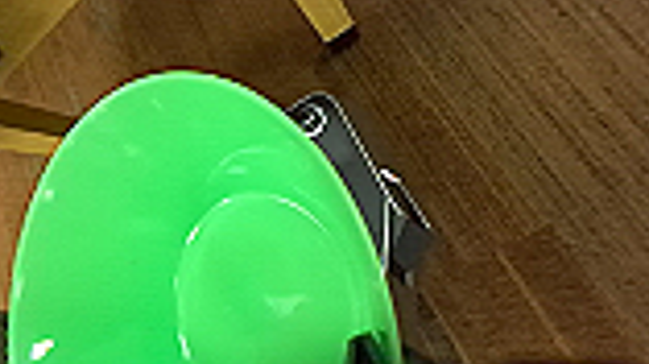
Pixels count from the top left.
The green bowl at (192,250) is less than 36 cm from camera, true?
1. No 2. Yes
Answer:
2.
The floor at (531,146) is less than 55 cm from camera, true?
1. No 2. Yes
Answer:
1.
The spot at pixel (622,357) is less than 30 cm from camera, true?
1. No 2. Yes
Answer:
1.
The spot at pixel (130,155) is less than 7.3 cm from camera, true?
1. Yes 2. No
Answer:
2.
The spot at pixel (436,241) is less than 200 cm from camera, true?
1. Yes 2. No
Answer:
1.
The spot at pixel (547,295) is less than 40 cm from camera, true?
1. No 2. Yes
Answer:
1.
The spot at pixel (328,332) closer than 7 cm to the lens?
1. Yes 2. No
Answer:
2.
